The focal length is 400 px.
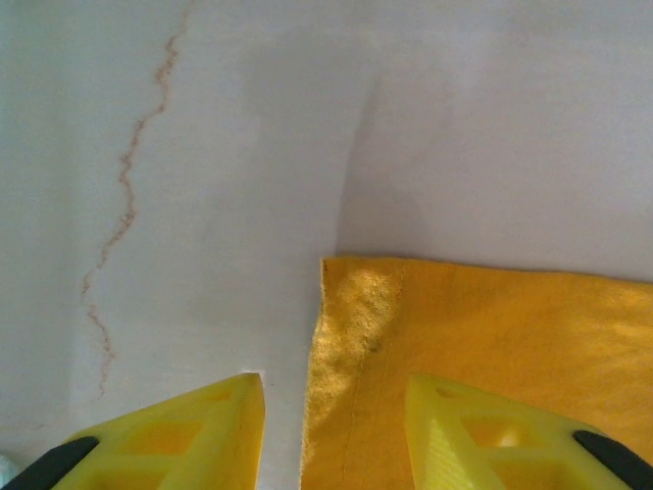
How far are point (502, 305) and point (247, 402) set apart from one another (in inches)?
2.73

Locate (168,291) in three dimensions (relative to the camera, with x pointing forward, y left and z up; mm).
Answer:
(101, 40, -12)

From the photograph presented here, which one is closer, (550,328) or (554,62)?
(554,62)

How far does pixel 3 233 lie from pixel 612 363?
16.3 centimetres

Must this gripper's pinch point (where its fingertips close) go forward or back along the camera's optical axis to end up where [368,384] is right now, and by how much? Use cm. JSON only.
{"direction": "forward", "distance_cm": 1.9}

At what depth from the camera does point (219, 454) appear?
2.45 inches

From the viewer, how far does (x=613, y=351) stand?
0.112m

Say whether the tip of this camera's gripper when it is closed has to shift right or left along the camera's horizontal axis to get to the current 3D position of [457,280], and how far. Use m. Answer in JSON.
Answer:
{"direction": "right", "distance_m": 0.032}

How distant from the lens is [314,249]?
0.099 m

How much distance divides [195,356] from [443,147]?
3.26 inches

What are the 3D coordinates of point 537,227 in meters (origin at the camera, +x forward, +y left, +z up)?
(0.100, -0.053, 0.004)

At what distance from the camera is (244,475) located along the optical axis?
0.077 m

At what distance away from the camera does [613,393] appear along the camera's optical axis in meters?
0.118

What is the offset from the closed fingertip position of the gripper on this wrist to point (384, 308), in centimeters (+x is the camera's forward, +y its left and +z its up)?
(1.1, -1.3, 1.8)

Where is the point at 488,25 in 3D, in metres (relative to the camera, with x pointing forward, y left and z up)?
(0.083, -0.034, 0.046)

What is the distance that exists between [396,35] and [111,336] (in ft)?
0.328

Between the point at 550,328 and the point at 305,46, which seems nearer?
the point at 305,46

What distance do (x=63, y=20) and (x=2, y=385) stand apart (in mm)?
94

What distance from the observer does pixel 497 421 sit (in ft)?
0.232

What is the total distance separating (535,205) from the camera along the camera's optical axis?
9.8 centimetres

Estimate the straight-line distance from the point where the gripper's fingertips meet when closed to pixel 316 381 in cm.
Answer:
1.9

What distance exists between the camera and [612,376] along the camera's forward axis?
115 mm

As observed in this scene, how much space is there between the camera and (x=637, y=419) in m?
0.122

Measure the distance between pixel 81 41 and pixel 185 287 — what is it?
0.057 meters
